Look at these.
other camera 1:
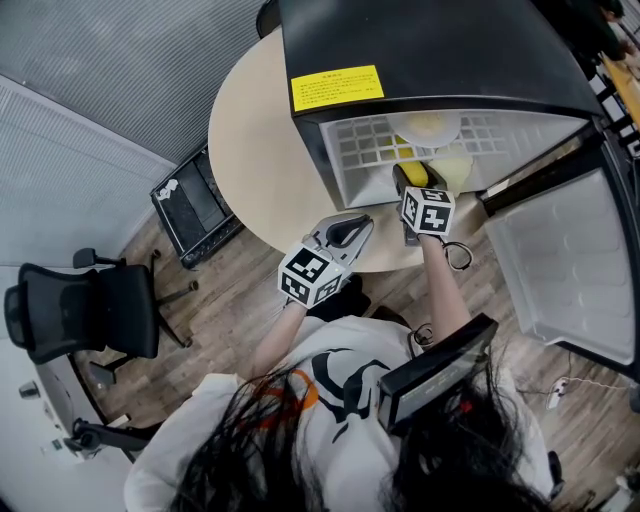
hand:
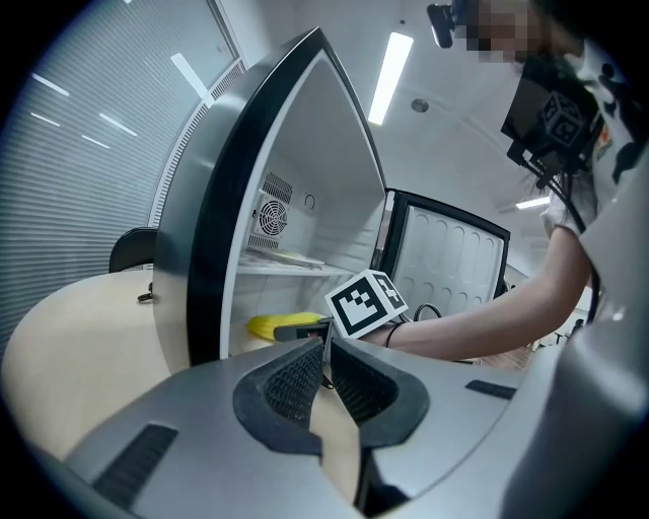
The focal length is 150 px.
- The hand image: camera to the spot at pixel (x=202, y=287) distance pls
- 71 millimetres
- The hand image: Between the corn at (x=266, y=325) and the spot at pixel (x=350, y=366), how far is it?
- 232 millimetres
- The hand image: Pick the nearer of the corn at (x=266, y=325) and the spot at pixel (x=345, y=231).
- the corn at (x=266, y=325)
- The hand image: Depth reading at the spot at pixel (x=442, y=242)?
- 361 millimetres
